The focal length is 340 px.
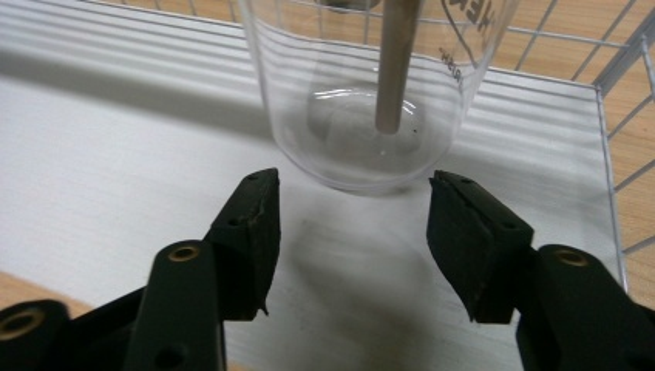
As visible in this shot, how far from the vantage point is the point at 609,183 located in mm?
128

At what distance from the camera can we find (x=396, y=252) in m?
0.114

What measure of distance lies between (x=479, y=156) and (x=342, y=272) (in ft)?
0.241

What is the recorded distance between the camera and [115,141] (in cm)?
14.6

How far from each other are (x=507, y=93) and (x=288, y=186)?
0.110 metres

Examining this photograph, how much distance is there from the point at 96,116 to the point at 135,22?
0.244ft

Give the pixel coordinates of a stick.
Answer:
(396, 65)

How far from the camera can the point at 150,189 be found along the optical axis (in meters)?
0.132

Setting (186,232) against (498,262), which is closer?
(498,262)

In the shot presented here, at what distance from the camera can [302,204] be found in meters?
0.125

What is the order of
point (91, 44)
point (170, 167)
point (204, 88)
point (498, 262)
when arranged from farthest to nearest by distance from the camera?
point (91, 44)
point (204, 88)
point (170, 167)
point (498, 262)

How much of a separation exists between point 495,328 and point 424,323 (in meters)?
0.021

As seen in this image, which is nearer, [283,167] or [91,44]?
[283,167]

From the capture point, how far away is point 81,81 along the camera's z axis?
0.551 feet

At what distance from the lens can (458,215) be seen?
0.085m

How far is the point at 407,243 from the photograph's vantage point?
116 mm

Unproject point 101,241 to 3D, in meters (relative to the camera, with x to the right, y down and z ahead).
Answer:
(-0.082, 0.020, 0.121)

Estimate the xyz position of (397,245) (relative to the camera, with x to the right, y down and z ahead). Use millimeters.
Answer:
(25, 20, 116)
